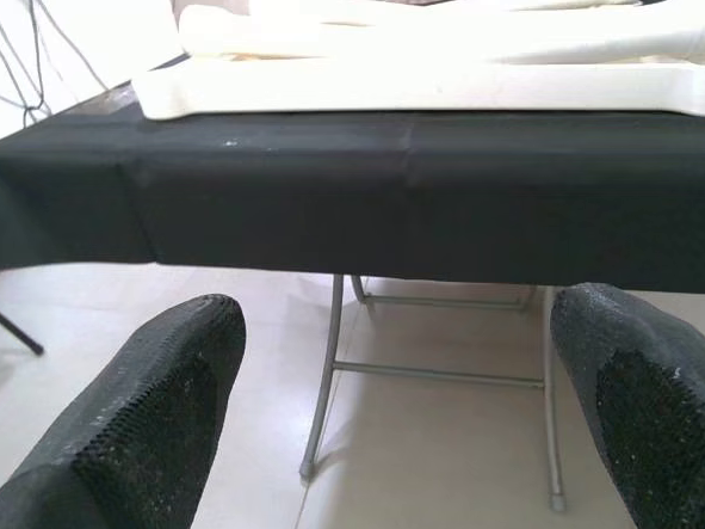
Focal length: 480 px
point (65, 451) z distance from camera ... 2.3 in
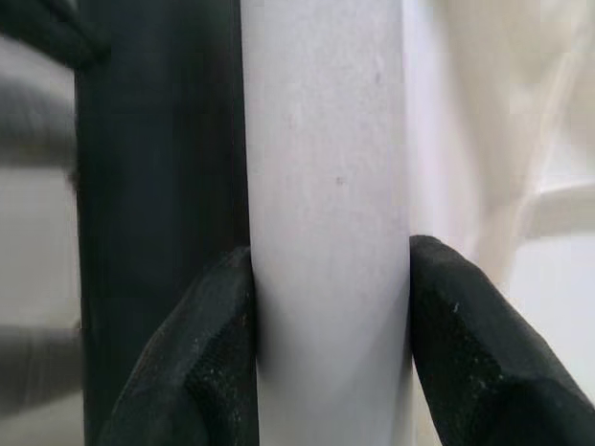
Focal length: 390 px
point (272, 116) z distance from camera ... 2.9 in
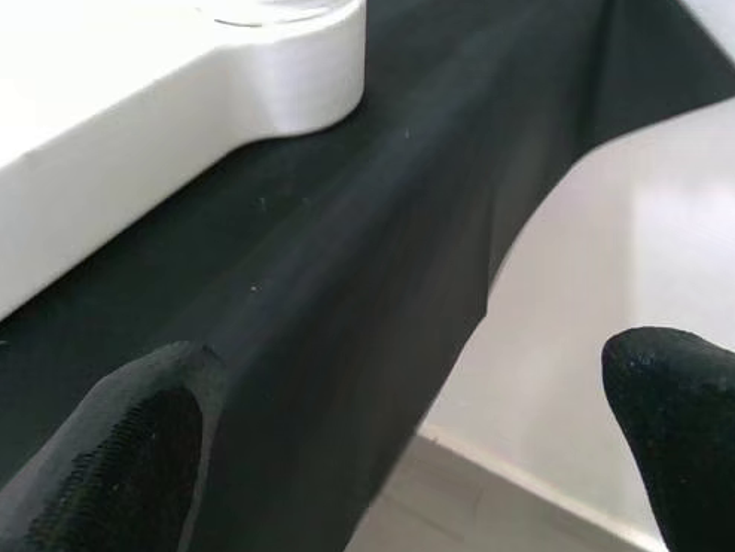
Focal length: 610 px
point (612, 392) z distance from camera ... 3.9 in
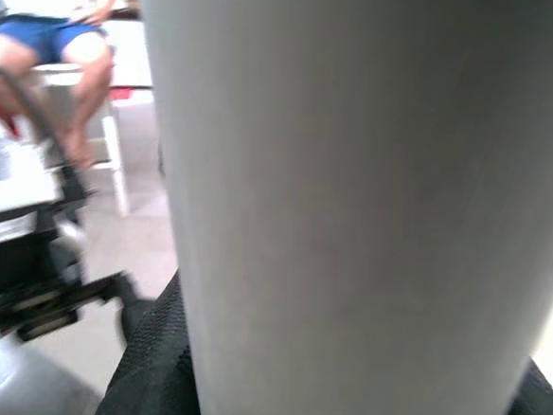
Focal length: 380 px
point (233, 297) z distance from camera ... 2.2 in
